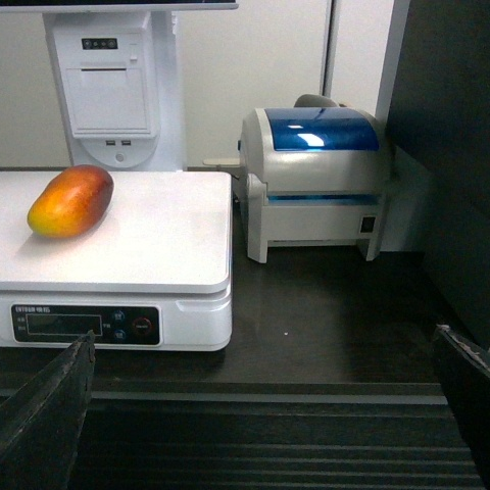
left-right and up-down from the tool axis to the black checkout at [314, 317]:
right: 9 cm / down: 21 cm
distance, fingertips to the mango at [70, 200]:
34 cm
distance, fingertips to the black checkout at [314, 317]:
36 cm
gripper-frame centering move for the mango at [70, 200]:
left: 16 cm / down: 8 cm
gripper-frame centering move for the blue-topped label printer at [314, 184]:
right: 10 cm / down: 10 cm
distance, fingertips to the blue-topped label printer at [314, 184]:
41 cm
